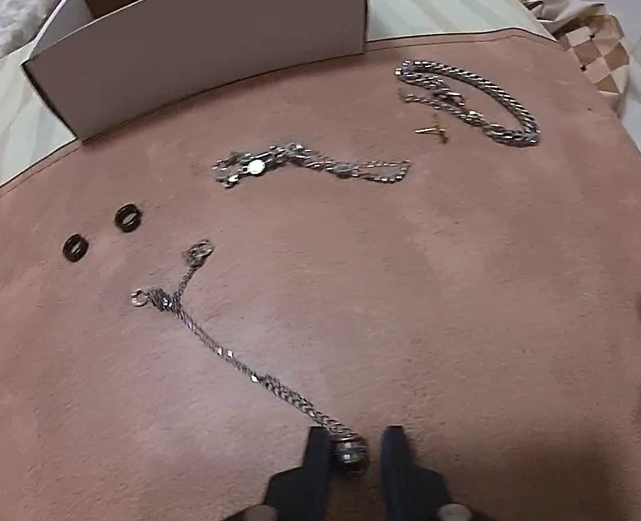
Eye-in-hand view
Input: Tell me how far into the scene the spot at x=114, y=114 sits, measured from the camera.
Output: 20.1 cm.
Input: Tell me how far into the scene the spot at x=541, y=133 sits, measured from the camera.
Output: 18.0 cm.
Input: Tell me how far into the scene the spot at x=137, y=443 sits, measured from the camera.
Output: 12.7 cm.
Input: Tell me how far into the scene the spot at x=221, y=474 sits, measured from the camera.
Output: 12.0 cm.
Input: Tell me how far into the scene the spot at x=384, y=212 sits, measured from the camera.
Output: 16.1 cm.
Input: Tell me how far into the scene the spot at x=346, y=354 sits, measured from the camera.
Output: 13.6 cm.
